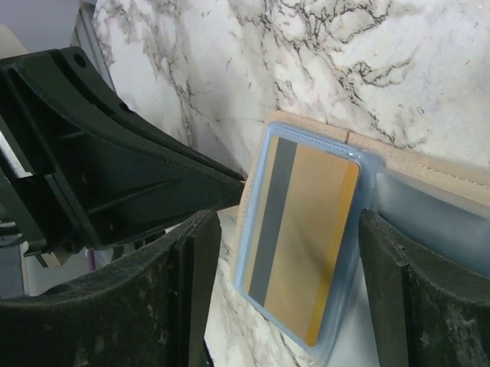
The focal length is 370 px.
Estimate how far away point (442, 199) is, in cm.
12.6
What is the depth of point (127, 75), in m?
0.37
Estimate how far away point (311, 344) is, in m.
0.16
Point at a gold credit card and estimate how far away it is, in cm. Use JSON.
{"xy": [309, 182], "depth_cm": 16.4}
